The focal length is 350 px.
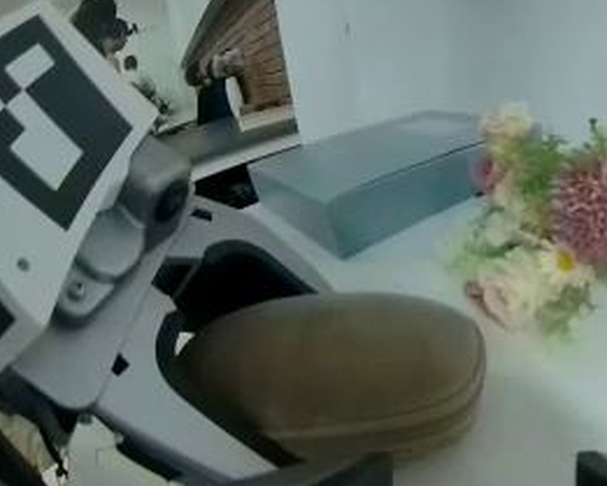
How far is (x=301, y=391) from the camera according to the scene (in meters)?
0.140

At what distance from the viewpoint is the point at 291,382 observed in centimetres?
14.3

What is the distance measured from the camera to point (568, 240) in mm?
153

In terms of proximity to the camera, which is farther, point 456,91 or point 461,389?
point 456,91

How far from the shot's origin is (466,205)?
359mm

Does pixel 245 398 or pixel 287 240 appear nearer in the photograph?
pixel 245 398

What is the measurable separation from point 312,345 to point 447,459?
0.287 feet

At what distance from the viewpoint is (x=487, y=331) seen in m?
0.197

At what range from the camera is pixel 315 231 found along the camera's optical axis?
35.9 centimetres

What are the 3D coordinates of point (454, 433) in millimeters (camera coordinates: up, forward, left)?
(-82, 126, -57)

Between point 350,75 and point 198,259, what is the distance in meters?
0.548

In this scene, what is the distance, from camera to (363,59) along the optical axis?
0.594 m

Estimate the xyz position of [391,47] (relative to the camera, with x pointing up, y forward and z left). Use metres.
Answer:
(0.355, 0.595, -0.132)

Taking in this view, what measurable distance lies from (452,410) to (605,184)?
0.457ft

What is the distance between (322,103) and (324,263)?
56.2 centimetres

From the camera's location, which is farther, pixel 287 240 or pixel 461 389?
pixel 287 240

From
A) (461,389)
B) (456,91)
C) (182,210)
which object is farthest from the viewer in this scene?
(456,91)

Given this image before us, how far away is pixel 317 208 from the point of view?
32.7 centimetres

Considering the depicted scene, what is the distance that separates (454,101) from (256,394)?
2.215ft

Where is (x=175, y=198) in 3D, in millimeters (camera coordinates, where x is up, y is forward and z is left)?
(19, 164, 55)

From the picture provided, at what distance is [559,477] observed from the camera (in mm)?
109

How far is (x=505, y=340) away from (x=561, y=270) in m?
0.059

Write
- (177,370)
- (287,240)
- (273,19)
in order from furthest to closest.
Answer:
(273,19)
(287,240)
(177,370)
